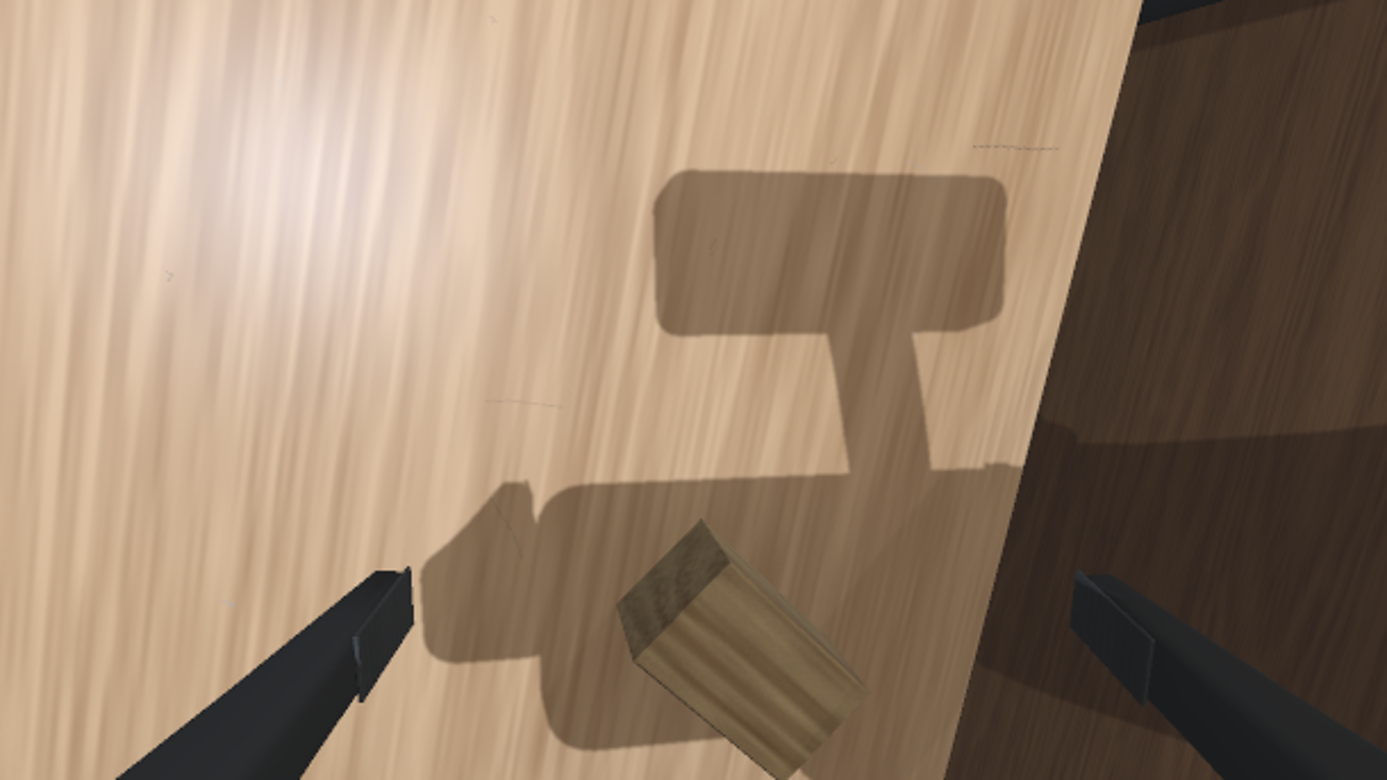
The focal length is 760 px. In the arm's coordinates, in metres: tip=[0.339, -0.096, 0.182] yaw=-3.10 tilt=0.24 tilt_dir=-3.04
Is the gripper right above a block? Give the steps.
Block: at (737, 653)
Going straight down, the gripper lands at: (648, 447)
Gap right in the image ~ 0.017 m
Gap up in the image ~ -0.045 m
Image right, in the arm's axes = (cos(yaw), sin(yaw)) = (cos(-3.10), sin(-3.10)) = (-0.999, -0.042)
Image up, in the arm's axes = (-sin(yaw), cos(yaw)) = (0.042, -0.999)
Move = gap right * image right + gap up * image up = 0.017 * (-0.999, -0.042) + (-0.045) * (0.042, -0.999) = (-0.019, 0.044) m
New position = tip + move = (0.339, -0.096) + (-0.019, 0.044) = (0.320, -0.052) m
Length of the move = sqrt((-0.019)**2 + 0.044**2) = 0.048 m
Lined up (within 0.02 m)? 0.048 >= 0.02, so no
